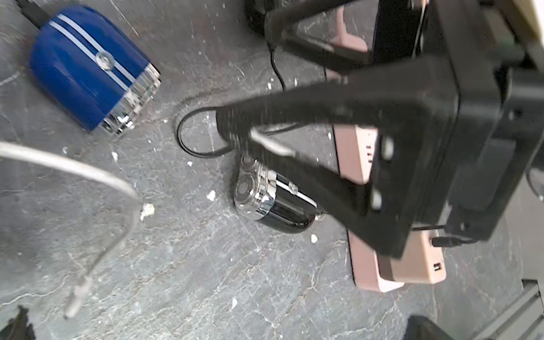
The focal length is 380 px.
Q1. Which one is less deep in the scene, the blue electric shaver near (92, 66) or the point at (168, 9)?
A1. the blue electric shaver near (92, 66)

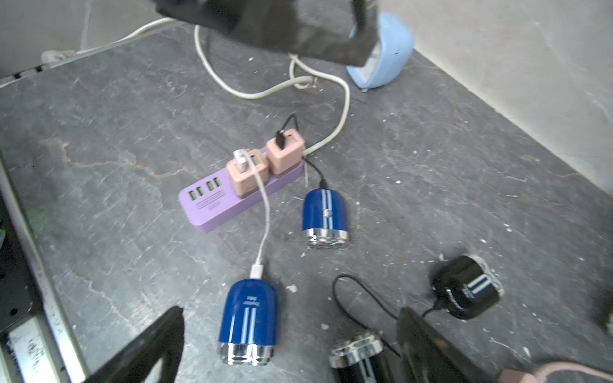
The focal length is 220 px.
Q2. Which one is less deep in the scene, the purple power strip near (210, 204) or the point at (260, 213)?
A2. the purple power strip near (210, 204)

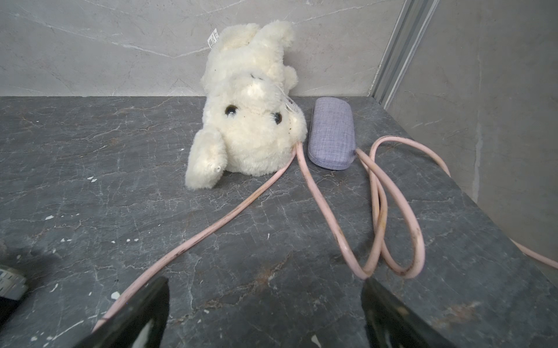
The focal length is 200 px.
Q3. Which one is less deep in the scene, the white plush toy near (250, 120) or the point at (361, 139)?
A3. the white plush toy near (250, 120)

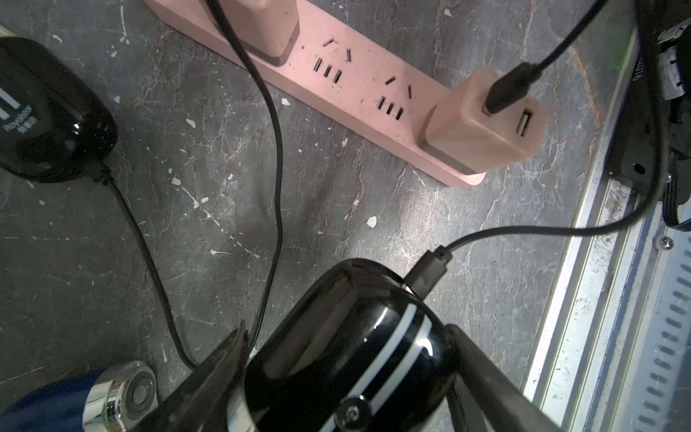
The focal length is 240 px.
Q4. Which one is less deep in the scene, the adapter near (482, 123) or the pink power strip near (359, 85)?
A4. the adapter

